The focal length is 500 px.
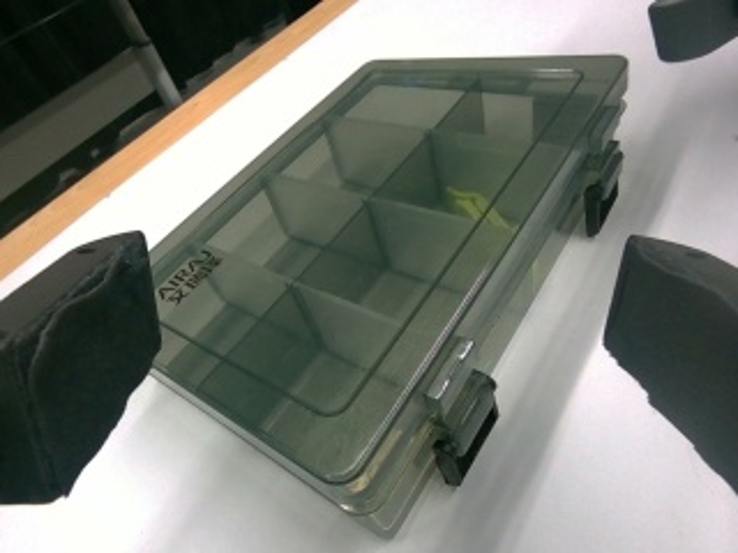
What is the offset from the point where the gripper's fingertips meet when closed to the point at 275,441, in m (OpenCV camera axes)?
(-0.028, 0.039, 0.012)

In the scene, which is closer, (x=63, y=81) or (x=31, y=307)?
(x=31, y=307)

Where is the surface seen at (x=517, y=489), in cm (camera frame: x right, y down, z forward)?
(4.4, 6.4, 15.1)

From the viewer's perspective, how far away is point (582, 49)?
0.326 metres

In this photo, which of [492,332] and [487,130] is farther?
[487,130]

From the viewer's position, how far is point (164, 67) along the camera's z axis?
1718mm

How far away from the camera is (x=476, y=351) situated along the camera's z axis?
139 millimetres

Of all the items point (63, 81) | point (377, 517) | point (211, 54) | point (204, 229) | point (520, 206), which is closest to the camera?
point (377, 517)

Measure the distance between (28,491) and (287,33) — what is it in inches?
22.15

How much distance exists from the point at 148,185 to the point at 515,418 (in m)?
0.286

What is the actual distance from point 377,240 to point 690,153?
15.2 centimetres

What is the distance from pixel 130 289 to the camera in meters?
0.086

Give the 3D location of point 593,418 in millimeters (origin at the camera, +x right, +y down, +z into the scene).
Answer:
(71, 45, 161)

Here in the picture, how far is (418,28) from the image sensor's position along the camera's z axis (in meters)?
0.417

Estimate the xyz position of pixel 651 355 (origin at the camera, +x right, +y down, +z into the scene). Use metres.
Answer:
(0.048, 0.014, 0.087)

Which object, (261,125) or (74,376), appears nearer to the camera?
(74,376)

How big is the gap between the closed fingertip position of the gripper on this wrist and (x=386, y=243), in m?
0.100

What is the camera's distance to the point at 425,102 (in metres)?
0.255

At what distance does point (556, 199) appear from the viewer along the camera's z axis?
175 mm

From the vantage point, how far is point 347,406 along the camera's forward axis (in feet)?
0.410

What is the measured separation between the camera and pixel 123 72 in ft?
5.262

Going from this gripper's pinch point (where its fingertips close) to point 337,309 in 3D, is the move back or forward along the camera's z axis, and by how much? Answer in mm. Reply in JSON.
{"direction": "forward", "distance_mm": 54}

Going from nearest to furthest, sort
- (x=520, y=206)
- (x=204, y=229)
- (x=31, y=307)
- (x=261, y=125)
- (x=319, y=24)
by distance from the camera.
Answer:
(x=31, y=307)
(x=520, y=206)
(x=204, y=229)
(x=261, y=125)
(x=319, y=24)

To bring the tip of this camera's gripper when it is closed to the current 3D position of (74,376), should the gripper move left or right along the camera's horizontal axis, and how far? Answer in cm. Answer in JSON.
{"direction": "left", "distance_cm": 4.7}

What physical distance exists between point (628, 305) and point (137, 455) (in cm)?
18.1

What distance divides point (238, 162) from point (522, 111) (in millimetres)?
184

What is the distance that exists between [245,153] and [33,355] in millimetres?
294
